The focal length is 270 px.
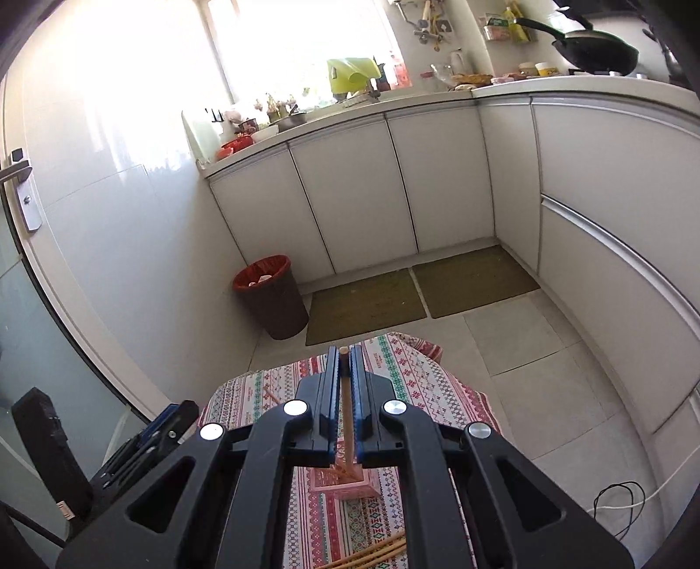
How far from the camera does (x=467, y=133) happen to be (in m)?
0.888

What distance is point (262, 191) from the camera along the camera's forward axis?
1048 mm

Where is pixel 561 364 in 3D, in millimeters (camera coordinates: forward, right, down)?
(599, 655, 230)

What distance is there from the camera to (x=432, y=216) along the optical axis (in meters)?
1.110

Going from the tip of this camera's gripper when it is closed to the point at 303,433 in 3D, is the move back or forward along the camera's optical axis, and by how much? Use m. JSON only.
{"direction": "back", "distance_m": 0.060}

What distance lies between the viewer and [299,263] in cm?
124.4

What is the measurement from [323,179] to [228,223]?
47.5 cm

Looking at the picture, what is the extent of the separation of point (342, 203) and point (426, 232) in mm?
395

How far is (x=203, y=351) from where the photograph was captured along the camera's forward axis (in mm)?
792

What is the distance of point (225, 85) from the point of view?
122.6 centimetres

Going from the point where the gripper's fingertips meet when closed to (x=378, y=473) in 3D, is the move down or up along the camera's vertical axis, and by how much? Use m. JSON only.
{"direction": "down", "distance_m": 0.254}

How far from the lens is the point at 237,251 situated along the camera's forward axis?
1.178 meters

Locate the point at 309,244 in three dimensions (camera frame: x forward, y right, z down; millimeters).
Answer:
(1191, -162, -198)

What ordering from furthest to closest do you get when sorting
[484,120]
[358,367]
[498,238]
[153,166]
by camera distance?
[498,238] > [484,120] > [153,166] > [358,367]

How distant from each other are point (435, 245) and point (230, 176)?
970mm

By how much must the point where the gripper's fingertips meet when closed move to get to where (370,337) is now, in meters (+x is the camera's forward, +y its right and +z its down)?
(0.864, 0.091, 0.145)

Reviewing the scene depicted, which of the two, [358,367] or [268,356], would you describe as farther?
[268,356]

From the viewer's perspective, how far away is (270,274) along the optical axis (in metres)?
1.166

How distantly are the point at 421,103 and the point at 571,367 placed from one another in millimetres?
1061

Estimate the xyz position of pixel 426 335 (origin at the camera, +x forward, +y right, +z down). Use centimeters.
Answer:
(91.3, 28.4, 16.2)

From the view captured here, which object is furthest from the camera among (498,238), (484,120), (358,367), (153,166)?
(498,238)

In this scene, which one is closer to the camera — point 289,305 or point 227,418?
point 227,418

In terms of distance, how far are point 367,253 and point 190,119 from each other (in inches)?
40.99

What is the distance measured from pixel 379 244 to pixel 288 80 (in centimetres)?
115.6

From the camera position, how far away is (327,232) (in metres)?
1.155

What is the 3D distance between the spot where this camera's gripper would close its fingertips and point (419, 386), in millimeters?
401
